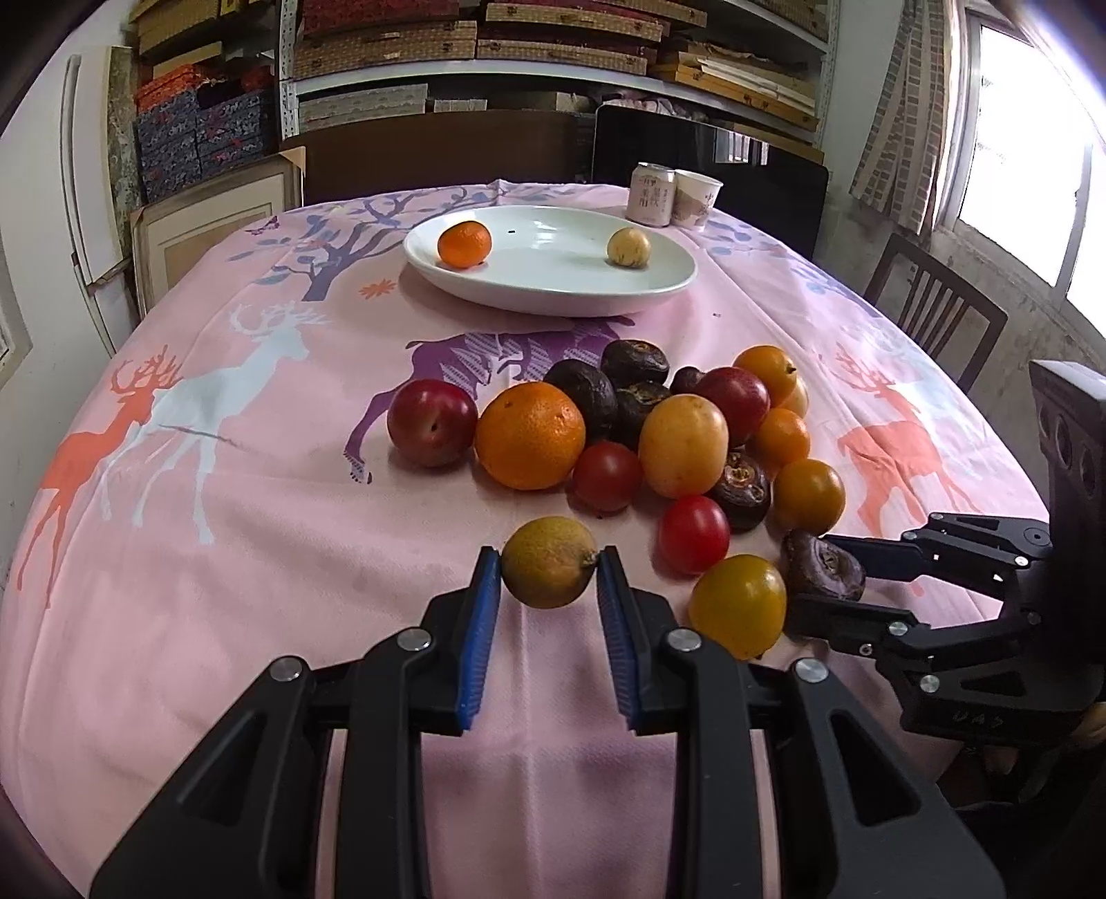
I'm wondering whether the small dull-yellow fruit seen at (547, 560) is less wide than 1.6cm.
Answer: No
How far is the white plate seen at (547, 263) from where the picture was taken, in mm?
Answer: 361
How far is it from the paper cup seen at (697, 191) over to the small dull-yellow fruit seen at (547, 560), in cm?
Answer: 58.3
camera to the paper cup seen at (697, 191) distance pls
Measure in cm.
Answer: 48.6
